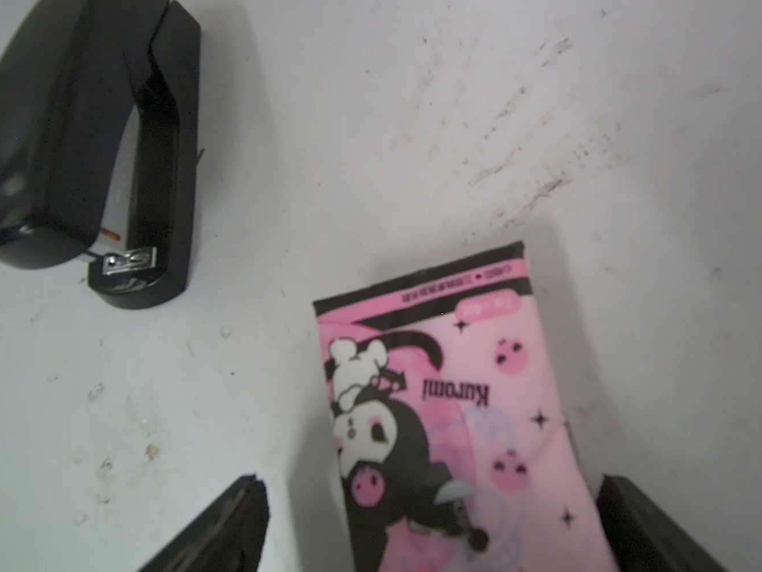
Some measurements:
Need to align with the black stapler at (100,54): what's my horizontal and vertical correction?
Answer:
8.9 centimetres to the left and 9.2 centimetres up.
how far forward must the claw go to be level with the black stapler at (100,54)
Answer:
5.6 centimetres.
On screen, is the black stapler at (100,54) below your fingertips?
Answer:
No.
